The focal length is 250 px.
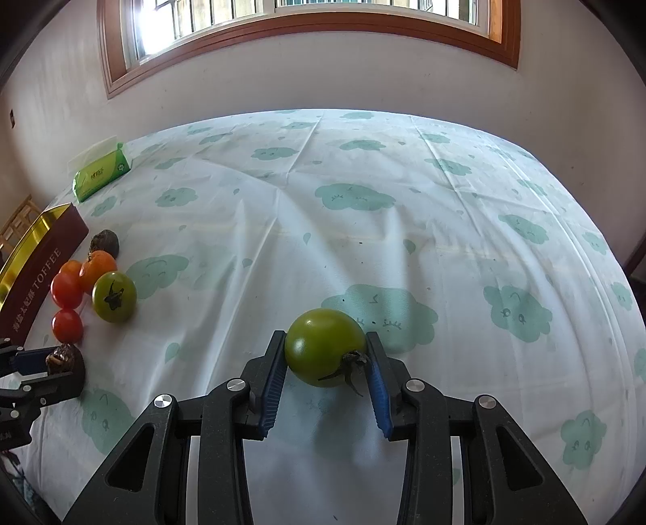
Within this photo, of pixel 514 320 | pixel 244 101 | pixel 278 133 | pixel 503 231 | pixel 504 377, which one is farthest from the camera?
pixel 244 101

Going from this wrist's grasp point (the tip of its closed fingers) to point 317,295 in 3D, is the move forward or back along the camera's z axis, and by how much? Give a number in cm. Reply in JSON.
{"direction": "forward", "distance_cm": 2.1}

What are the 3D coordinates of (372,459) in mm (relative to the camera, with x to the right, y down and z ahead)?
(22, 85, 89)

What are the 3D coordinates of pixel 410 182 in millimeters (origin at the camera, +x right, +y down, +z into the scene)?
(90, -95, 238)

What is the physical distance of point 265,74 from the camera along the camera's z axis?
565 mm

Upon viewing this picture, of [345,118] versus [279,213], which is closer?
[279,213]

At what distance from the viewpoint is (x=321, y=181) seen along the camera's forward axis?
0.780 feet

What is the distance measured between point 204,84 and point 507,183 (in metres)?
0.895

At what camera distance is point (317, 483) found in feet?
0.269

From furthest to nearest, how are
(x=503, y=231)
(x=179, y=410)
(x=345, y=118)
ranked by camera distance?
1. (x=345, y=118)
2. (x=503, y=231)
3. (x=179, y=410)

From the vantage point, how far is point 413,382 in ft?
0.257

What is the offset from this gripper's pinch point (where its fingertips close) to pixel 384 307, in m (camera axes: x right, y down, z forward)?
(0.034, -0.017, 0.012)

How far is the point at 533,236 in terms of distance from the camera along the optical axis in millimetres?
187

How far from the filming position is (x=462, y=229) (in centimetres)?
19.0

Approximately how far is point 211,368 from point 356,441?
3.31 inches

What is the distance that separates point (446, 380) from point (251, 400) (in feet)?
0.324

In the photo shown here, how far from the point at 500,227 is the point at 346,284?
6.66 inches

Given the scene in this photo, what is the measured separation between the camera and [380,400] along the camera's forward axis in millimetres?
79

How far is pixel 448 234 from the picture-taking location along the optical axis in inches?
7.30

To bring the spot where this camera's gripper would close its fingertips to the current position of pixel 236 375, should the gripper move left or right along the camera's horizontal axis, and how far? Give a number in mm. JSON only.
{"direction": "left", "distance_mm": 47}

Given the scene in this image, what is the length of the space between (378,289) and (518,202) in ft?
0.782

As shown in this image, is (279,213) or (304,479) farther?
(279,213)

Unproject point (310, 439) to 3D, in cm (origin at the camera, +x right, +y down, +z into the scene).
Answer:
(-0.6, 7.7, 9.7)

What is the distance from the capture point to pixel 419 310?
0.462 ft

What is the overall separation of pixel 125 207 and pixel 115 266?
14.7 centimetres

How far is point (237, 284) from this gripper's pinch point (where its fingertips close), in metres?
0.071

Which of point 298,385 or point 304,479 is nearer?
point 304,479
